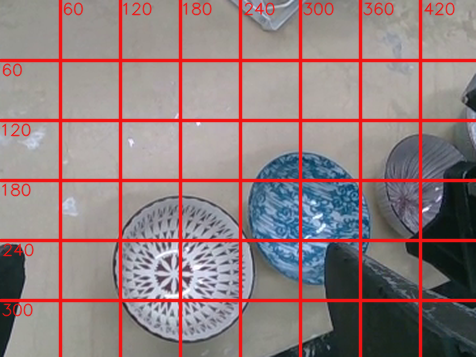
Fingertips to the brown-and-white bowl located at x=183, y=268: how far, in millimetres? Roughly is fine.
About 302 mm straight-line.
